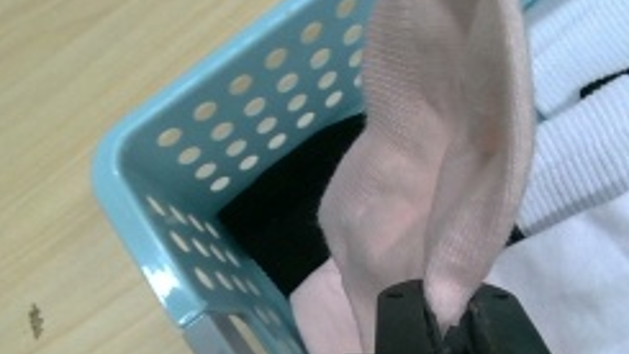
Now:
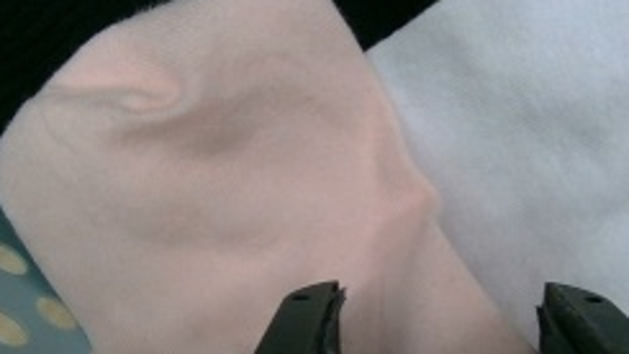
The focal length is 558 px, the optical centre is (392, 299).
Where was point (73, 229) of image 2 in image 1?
[331, 335]
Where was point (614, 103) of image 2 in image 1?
[606, 293]
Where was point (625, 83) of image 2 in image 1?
[611, 284]
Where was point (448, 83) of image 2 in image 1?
[523, 277]
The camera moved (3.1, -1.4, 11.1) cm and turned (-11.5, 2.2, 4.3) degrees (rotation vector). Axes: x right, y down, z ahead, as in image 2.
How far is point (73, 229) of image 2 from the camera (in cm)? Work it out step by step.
Match in image 1: (331, 335)
Lens distortion: small
With the camera's turn undone = (331, 335) rotated by (11.5, -2.2, -4.3) degrees = (307, 228)
Disparity in x = 307 - 73 = 234 px
Pixels from centre = 307 - 392 = -85 px
Depth = (focal length * move right - pixels from centre * move ahead) / disparity = (558 * 3.1 - (-85) * 11.1) / 234 = (1729.8 - (-943.5)) / 234 = 2673.3 / 234 = 11.4 cm
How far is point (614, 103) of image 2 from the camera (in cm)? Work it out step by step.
Match in image 1: (606, 293)
Lens distortion: small
With the camera's turn undone = (606, 293) rotated by (11.5, -2.2, -4.3) degrees = (582, 165)
Disparity in y = 165 - 103 = 62 px
Pixels from centre = 165 - 299 = -134 px
Depth = (focal length * move down - pixels from centre * move ahead) / disparity = (558 * (-1.4) - (-134) * 11.1) / 62 = (-781.2 - (-1487.4)) / 62 = 706.2 / 62 = 11.4 cm
